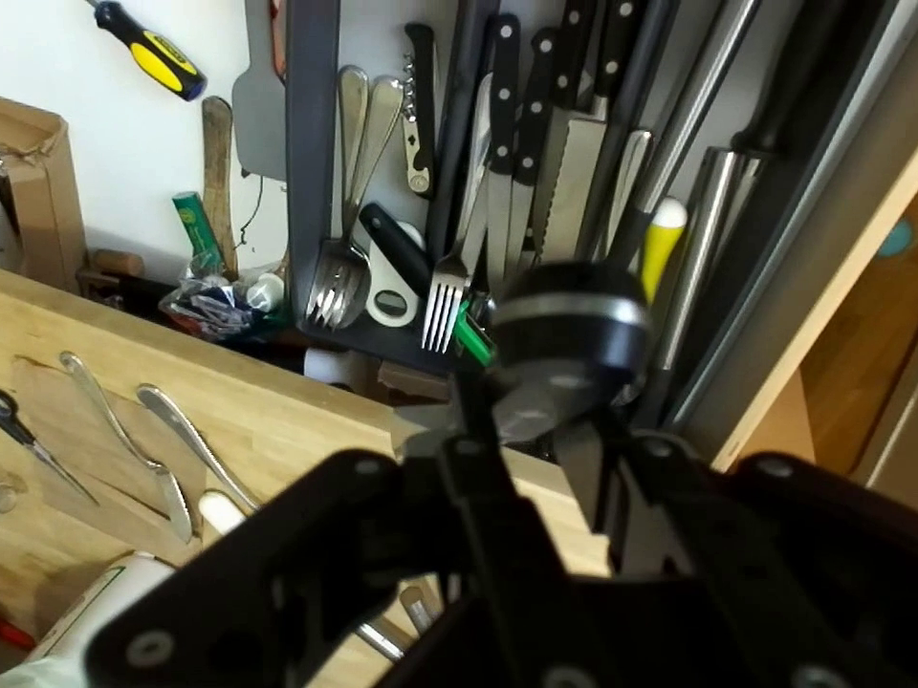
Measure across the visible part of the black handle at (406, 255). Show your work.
True span: about 8.4 cm
Endpoints: (367, 204), (430, 287)
Span in the image = sqrt((430 - 367)^2 + (287 - 204)^2) = 104 px
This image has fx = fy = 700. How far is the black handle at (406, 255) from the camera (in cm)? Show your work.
Depth = focal length * true span / span in the image = 700 * 8.4 / 104 = 56.5 cm
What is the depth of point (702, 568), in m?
0.09
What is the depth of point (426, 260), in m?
0.57
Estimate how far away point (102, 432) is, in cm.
56.3
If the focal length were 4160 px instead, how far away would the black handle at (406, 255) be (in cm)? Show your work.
Depth = focal length * true span / span in the image = 4160 * 8.4 / 104 = 336.0 cm
